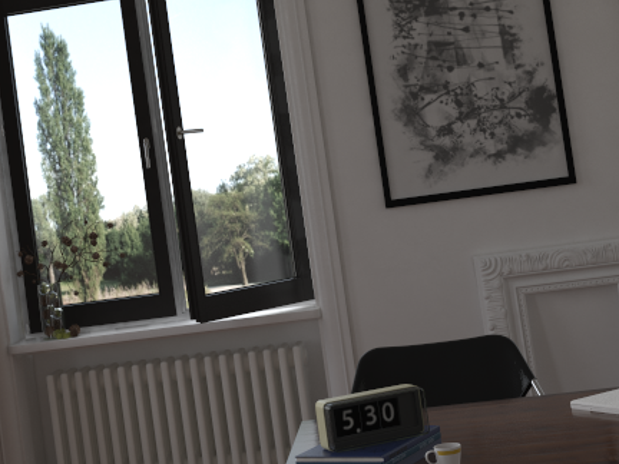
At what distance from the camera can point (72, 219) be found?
6472mm

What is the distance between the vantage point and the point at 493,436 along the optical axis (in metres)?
3.51

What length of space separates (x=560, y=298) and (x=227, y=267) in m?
1.56

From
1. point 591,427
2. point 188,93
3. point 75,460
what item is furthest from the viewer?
point 75,460

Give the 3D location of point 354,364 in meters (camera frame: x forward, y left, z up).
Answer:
(6.12, -0.21, -0.63)

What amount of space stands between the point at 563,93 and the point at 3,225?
281cm

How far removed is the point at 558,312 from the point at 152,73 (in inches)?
91.0

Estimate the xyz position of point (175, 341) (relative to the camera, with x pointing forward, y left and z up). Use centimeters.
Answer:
(656, 69, -56)

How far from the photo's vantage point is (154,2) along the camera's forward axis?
5820mm

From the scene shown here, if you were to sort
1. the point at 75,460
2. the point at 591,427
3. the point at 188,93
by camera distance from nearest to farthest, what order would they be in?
the point at 591,427, the point at 188,93, the point at 75,460

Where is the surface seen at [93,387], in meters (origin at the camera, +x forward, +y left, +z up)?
(6.33, 1.08, -0.78)

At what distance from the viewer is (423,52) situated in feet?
19.8

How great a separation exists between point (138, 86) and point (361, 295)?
5.09ft

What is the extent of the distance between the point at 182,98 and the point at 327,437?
2945 mm

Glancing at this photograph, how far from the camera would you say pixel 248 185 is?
6.15 meters

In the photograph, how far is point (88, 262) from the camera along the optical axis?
6477mm

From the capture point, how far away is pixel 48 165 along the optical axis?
21.2 feet

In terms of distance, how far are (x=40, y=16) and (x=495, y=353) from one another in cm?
313

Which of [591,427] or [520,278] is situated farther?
[520,278]

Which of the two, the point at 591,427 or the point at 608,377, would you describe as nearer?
the point at 591,427

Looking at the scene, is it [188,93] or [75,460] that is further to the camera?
[75,460]

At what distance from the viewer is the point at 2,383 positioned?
6216 millimetres

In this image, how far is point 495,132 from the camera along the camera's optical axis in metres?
6.02
